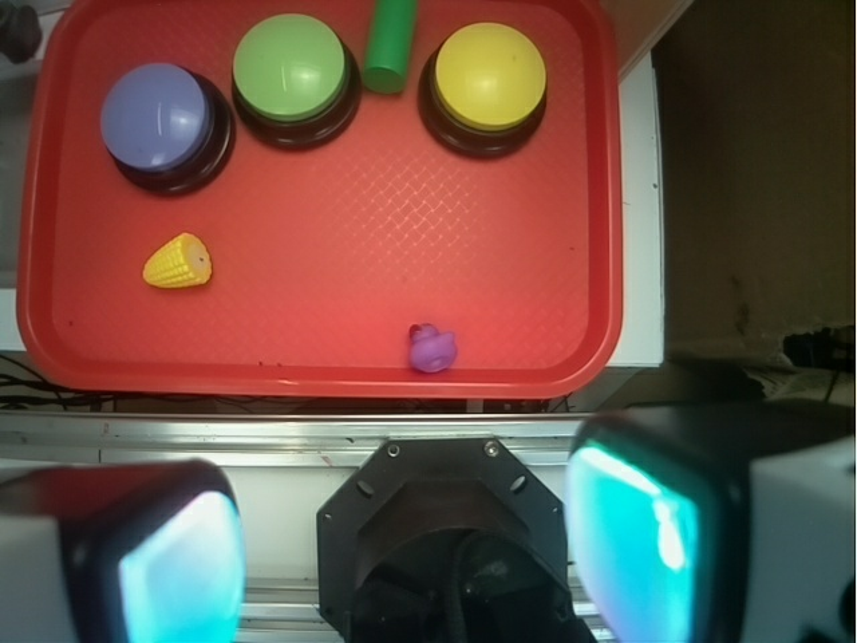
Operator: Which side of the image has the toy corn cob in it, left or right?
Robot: left
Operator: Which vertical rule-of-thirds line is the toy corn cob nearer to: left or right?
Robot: left
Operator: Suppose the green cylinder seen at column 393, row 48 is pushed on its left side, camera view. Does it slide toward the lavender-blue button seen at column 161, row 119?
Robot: no
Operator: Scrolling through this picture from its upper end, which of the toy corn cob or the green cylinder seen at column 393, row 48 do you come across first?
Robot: the green cylinder
